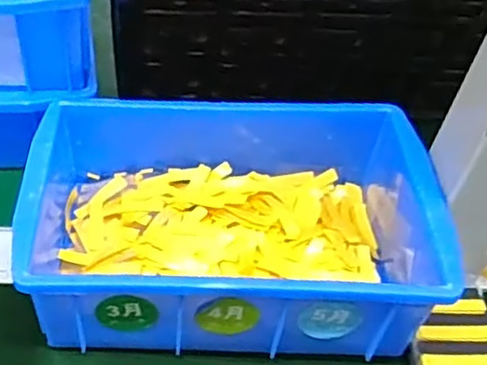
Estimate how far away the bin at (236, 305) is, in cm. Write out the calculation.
Edge pixels: (12, 230), (458, 236)
True size ≈ 23.6 cm
Apparent size = √((458 − 12)² + (236 − 230)²) = 446 px
Focal length ≈ 640 px
Distance from the camera = focal length × true size / apparent size = 640 × 23.6 / 446 = 33.9 cm
